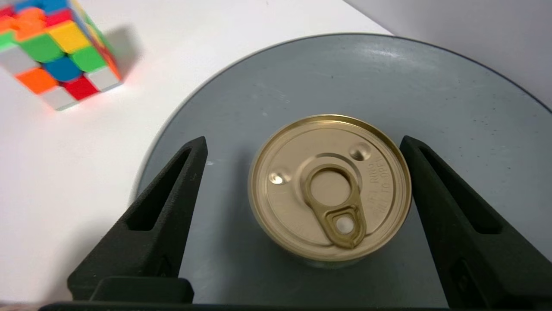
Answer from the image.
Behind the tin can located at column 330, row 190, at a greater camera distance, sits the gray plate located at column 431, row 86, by 87 millimeters.
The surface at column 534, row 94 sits 180 millimeters from the camera.
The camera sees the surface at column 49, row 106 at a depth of 227 millimeters.
